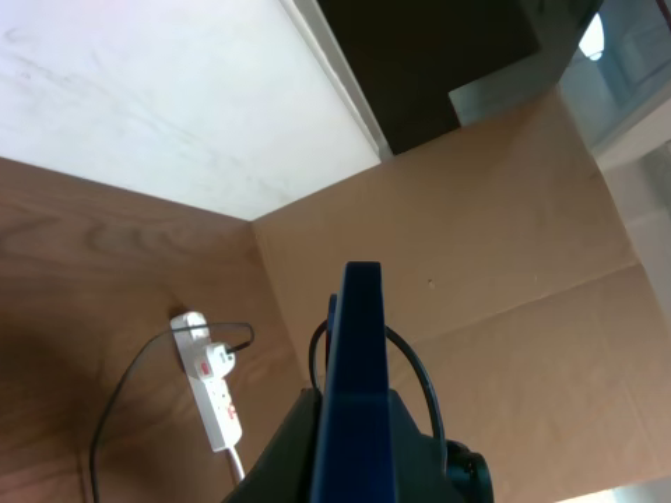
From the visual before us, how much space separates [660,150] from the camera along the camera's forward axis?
9.956ft

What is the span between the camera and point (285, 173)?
91.2 centimetres

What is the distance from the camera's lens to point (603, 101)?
313.4 cm

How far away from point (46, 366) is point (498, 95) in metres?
0.990

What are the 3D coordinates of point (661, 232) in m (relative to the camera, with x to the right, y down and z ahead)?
(2.275, -0.132, 3.048)

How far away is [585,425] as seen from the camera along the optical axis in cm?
90.8

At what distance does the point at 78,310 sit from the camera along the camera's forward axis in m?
0.540

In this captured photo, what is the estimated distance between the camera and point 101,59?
16.83 inches

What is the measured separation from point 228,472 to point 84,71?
0.565 m

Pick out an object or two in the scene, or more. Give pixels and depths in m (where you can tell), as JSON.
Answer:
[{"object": "brown cardboard wall", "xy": [534, 280], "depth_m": 0.950}, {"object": "phone", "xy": [358, 365]}, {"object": "socket", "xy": [214, 391], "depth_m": 0.682}]

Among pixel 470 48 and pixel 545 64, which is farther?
pixel 545 64

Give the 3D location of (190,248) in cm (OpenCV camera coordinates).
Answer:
(-26.2, -0.6, 83.7)

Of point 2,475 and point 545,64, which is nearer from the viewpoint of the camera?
point 2,475

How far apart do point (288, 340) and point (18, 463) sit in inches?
28.07

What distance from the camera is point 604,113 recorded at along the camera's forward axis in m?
3.118

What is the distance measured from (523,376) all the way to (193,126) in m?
0.805

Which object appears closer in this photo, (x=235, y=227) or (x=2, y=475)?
(x=2, y=475)

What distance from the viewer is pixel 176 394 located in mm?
644
